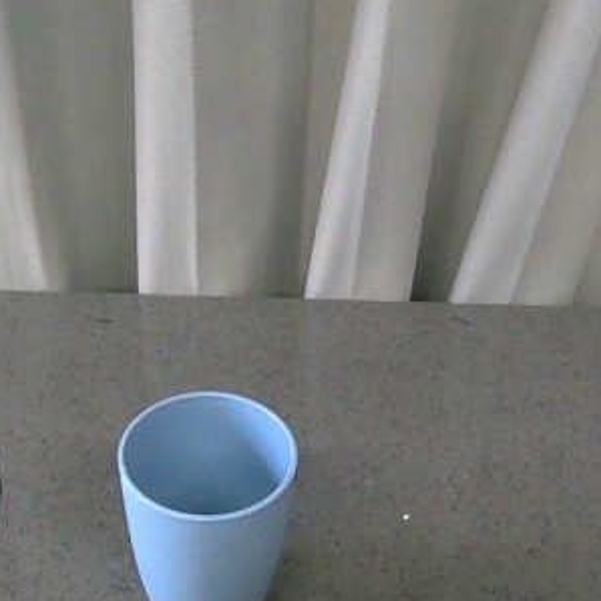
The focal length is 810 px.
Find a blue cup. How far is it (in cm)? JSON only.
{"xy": [204, 457], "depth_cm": 39.7}
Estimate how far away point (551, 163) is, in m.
0.570
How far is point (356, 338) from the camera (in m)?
0.606
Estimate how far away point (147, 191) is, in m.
0.589
